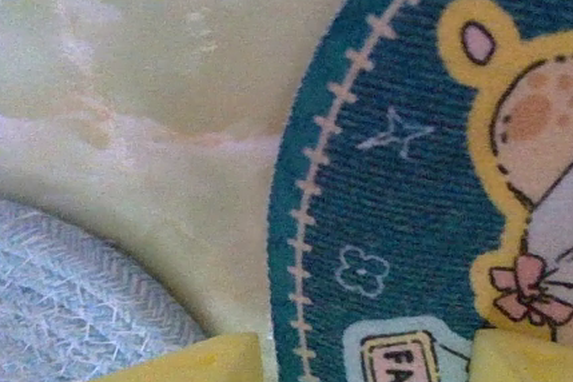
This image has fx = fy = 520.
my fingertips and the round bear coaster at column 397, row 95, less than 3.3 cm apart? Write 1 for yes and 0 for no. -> 0
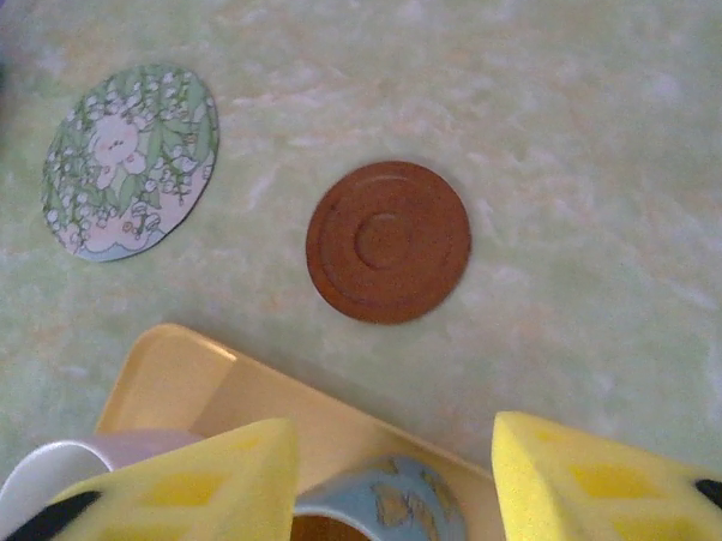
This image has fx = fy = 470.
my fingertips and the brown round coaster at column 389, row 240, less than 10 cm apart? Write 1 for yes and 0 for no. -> 0
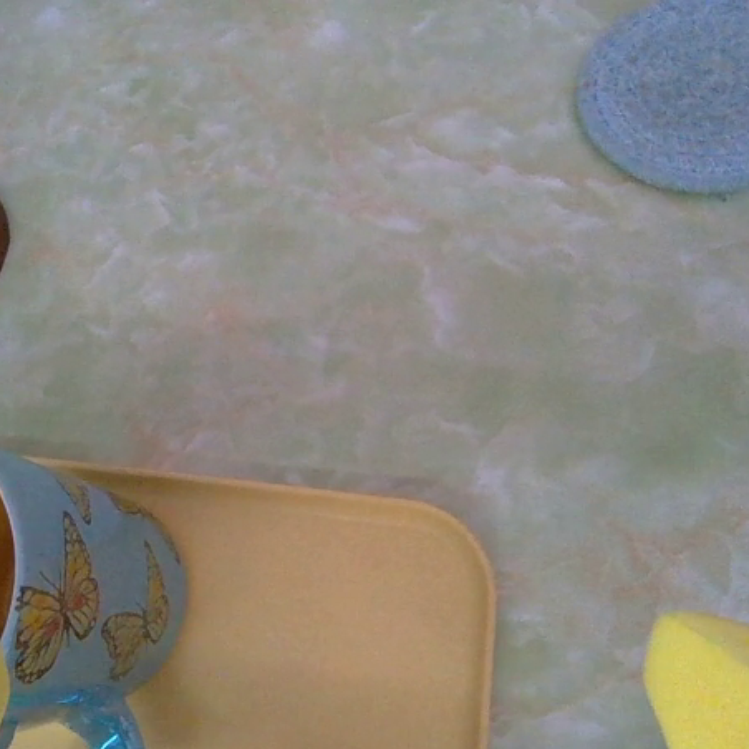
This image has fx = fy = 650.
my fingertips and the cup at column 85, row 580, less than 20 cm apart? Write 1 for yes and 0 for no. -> 1
